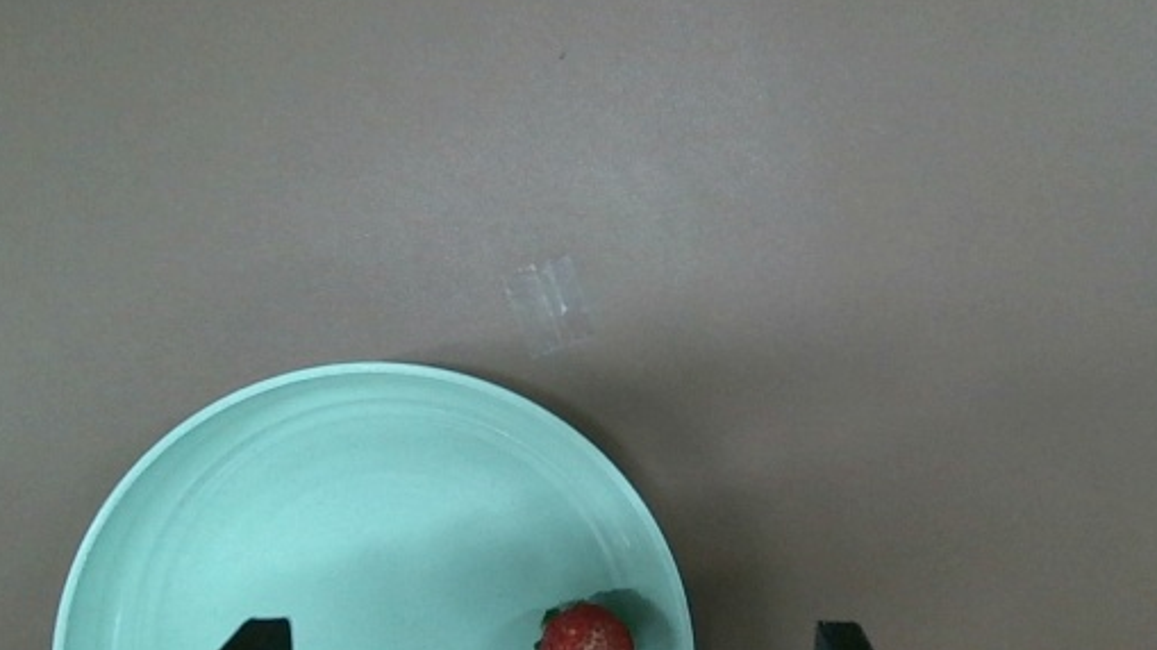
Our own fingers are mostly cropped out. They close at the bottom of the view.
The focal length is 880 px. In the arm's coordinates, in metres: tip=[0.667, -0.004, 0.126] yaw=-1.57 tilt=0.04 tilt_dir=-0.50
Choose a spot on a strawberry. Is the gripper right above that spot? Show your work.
Strawberry: at (587, 648)
Where the gripper would land: (572, 482)
Error right in the picture: about 0.004 m
Error up in the picture: about -0.048 m
Picture right, in the arm's axes = (cos(yaw), sin(yaw)) = (cos(-1.57), sin(-1.57)) = (0.001, -1.000)
Picture up, in the arm's axes = (-sin(yaw), cos(yaw)) = (1.000, 0.001)
Move = error right * picture right + error up * picture up = 0.004 * (0.001, -1.000) + (-0.048) * (1.000, 0.001) = (-0.048, -0.004) m
Target = tip + move = (0.667, -0.004) + (-0.048, -0.004) = (0.619, -0.008) m
Distance to move = sqrt((-0.048)^2 + (-0.004)^2) = 0.048 m
Lined up (within 0.02 m)? 0.048 >= 0.02, so no
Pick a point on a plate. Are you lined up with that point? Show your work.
Plate: at (394, 507)
Where the gripper would land: (572, 482)
Error right in the picture: about -0.060 m
Error up in the picture: about -0.009 m
Picture right, in the arm's axes = (cos(yaw), sin(yaw)) = (cos(-1.57), sin(-1.57)) = (0.001, -1.000)
Picture up, in the arm's axes = (-sin(yaw), cos(yaw)) = (1.000, 0.001)
Move = error right * picture right + error up * picture up = -0.060 * (0.001, -1.000) + (-0.009) * (1.000, 0.001) = (-0.009, 0.060) m
Target = tip + move = (0.667, -0.004) + (-0.009, 0.060) = (0.658, 0.056) m
Distance to move = sqrt((-0.009)^2 + 0.060^2) = 0.061 m
Lined up (within 0.02 m)? 0.061 >= 0.02, so no
